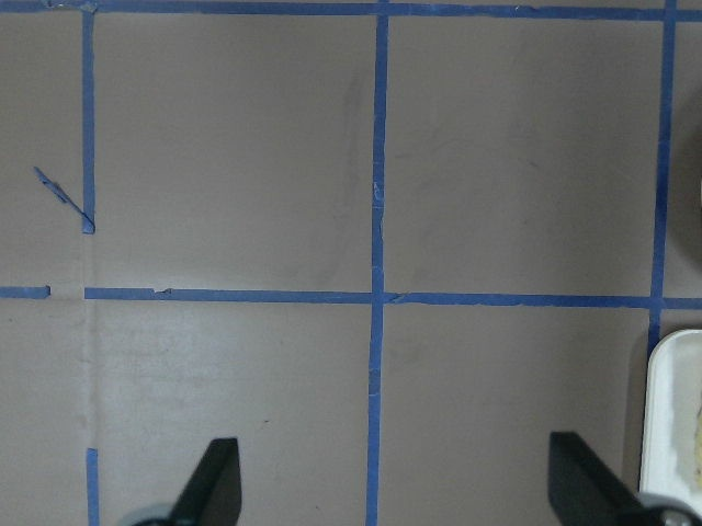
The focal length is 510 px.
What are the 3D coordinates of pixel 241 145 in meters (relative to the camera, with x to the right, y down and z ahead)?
(-0.093, -0.098, 0.426)

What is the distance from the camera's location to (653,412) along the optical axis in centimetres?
43.8

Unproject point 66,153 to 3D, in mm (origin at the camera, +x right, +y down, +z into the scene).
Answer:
(-240, -92, 427)

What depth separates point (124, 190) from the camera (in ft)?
1.41

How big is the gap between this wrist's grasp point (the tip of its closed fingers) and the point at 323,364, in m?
0.28

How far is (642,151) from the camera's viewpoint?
16.74 inches

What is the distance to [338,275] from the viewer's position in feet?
1.42

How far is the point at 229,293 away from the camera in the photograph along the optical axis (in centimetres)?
43.4

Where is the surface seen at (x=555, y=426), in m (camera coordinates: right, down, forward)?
(0.176, 0.143, 0.443)

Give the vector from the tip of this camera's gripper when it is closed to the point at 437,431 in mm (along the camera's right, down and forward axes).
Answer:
(61, 89, 284)

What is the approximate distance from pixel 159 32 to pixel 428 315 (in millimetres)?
324

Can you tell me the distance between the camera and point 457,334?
437mm

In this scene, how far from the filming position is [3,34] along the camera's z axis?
16.49 inches

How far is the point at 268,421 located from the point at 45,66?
35.3 cm

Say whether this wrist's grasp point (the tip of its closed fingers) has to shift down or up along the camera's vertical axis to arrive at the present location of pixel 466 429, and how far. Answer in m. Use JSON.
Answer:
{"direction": "down", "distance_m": 0.087}

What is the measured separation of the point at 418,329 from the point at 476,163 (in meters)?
0.15

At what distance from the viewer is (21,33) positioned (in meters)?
0.42

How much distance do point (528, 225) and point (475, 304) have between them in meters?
0.08

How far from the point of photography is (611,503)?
0.11 meters

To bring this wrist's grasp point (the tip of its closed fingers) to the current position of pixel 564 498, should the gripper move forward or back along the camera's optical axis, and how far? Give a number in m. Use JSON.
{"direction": "back", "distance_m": 0.026}

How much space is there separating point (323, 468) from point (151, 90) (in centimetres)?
35.3

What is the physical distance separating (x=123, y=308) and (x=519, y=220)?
13.57 inches
